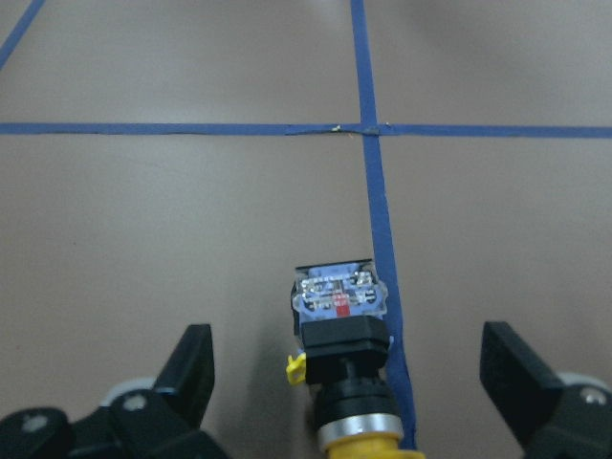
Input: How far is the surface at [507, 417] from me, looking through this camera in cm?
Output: 12.6 centimetres
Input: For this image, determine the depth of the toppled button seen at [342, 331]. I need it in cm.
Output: 16.1 centimetres
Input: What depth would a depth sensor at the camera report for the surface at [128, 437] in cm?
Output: 8.8 centimetres
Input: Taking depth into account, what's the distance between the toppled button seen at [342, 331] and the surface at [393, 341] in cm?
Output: 4.0 centimetres
